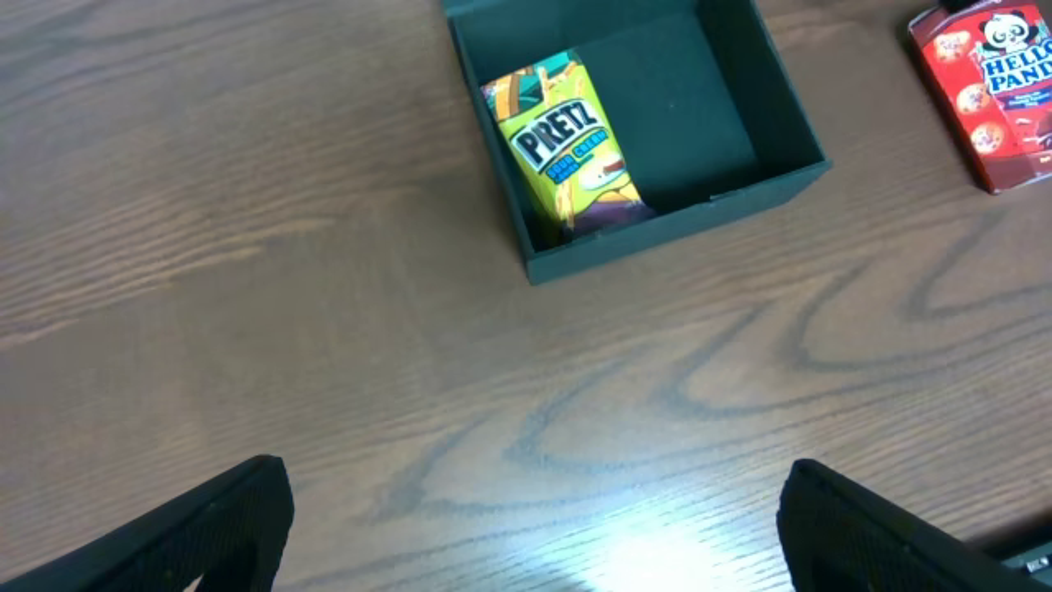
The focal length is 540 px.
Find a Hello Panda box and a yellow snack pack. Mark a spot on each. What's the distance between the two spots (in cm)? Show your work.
Hello Panda box: pixel (983, 46), depth ≈ 37.4 cm
Yellow snack pack: pixel (543, 99), depth ≈ 39.3 cm
Difference in the image plane ≈ 31.3 cm
Depth difference = 39.3 − 37.4 = 1.9 cm
Total distance = √(difference in the image plane² + depth difference²) = √(31.3² + 1.9²) = 31.4 cm
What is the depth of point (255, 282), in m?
0.416
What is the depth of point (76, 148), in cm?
44.4
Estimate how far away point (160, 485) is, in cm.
39.2
